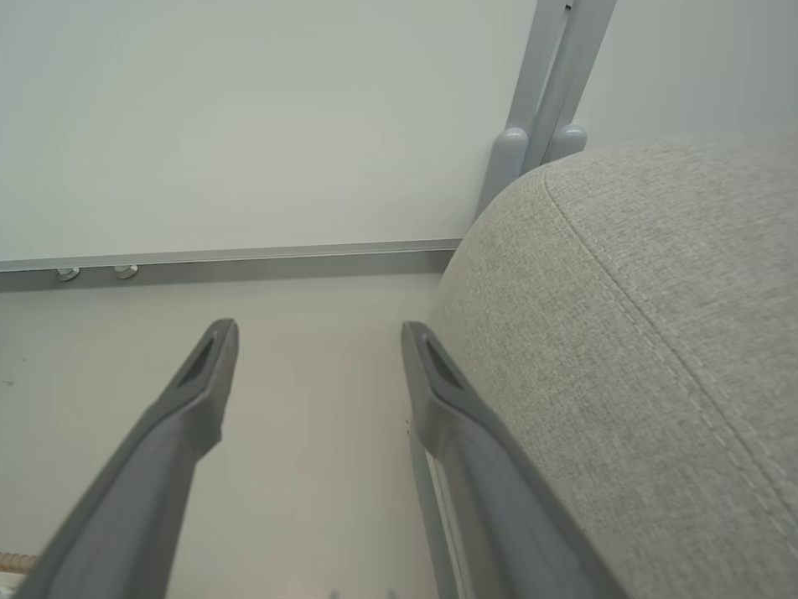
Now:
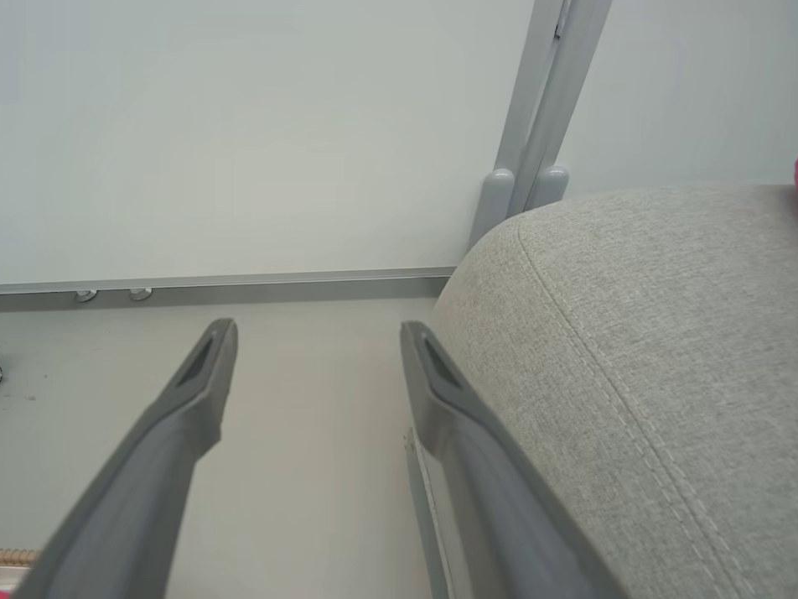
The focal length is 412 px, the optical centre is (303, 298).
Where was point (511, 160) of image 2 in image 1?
[524, 119]
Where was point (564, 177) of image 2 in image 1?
[582, 137]
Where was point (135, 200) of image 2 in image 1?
[113, 167]
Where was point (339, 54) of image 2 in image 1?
out of view
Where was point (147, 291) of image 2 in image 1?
[132, 268]
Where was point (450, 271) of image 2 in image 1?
[458, 241]
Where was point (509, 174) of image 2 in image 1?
[522, 133]
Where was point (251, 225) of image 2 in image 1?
[241, 194]
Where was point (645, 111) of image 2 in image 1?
[673, 61]
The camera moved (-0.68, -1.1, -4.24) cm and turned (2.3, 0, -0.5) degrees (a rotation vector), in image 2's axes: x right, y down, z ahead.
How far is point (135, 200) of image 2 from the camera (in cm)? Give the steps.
In image 1: (113, 167)
Lens distortion: small
Without the rotation = (113, 167) rotated by (-2.3, 0, 0.5) degrees = (116, 183)
Shift in x = 116 - 135 = -19 px
Pixels from centre = 116 - 303 = -187 px
Depth = (focal length * move right - pixels from centre * move ahead) / shift = (412 * (-0.68) - (-187) * (-4.24)) / (-19) = (-280.16 - 792.88) / (-19) = -1073.04 / (-19) = 56.5 cm
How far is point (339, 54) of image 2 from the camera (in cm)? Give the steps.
In image 1: out of view, so can't triangulate
Estimated depth ~ 44.2 cm
